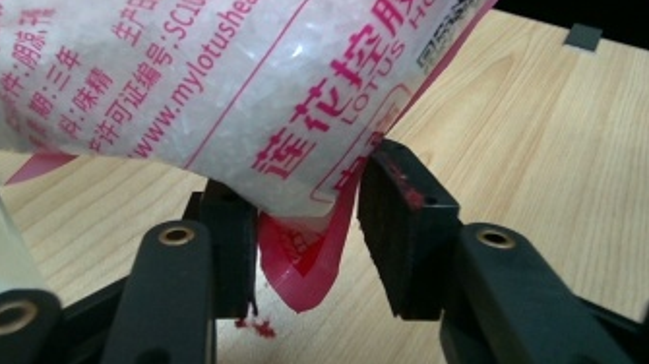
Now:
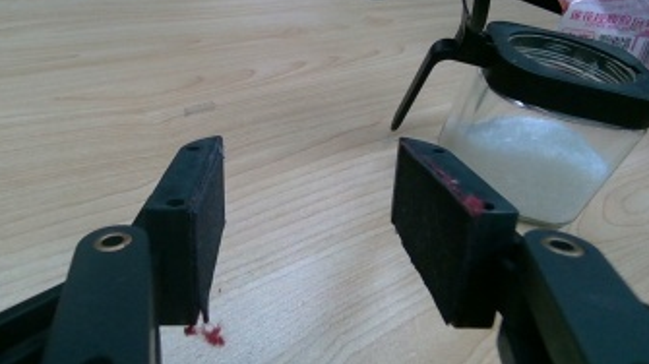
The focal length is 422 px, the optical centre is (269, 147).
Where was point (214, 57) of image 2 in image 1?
out of view
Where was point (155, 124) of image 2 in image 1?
out of view
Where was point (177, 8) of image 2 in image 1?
out of view
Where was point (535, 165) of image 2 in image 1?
out of view
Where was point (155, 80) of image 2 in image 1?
out of view
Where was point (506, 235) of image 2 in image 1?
on the gripper
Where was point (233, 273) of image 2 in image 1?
out of view
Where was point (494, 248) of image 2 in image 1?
on the gripper
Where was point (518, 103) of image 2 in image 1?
out of view
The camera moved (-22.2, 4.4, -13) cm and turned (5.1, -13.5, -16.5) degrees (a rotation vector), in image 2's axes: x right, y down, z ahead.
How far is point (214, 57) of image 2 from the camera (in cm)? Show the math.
Same point in image 1: out of view, so can't triangulate
Depth by eye ≈ 33.7 cm
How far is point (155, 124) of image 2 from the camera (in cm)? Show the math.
Same point in image 1: out of view, so can't triangulate
Depth by eye ≈ 25.4 cm
